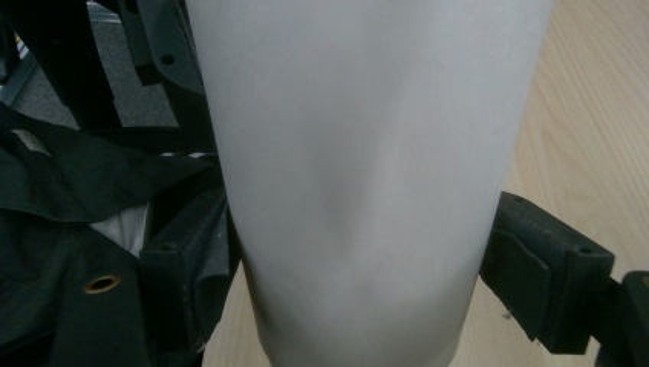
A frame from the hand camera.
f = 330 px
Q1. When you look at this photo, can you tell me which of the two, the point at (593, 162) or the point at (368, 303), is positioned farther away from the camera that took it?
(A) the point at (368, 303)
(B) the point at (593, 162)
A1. B

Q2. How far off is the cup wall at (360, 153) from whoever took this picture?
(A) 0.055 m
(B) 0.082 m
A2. A

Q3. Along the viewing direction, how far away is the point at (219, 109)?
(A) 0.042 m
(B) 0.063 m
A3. B

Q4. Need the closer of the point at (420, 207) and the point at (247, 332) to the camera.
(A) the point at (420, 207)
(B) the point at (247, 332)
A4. A

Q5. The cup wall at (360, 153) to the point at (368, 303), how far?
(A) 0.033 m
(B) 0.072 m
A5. A

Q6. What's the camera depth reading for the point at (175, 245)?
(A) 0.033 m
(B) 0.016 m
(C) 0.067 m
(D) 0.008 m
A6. C

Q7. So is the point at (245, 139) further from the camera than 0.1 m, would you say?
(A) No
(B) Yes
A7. A

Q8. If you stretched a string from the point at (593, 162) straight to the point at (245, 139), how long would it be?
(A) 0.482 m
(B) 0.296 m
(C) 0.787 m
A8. B

